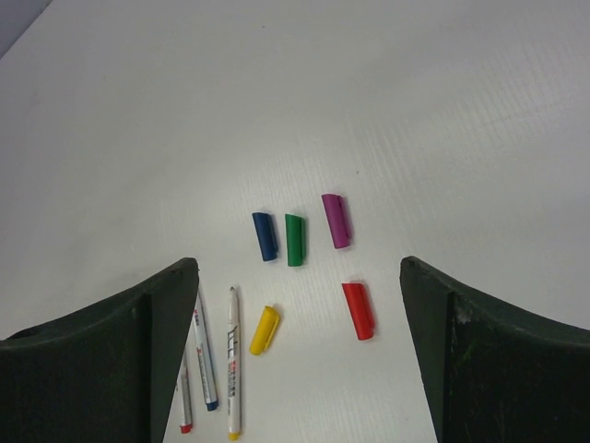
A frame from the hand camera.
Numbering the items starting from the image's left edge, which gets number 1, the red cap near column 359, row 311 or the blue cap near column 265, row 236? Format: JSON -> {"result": "the blue cap"}
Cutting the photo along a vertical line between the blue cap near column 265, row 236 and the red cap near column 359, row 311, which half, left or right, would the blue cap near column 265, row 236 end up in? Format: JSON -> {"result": "left"}
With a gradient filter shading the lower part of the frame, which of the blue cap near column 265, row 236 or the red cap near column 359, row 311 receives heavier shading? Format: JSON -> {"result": "the red cap"}
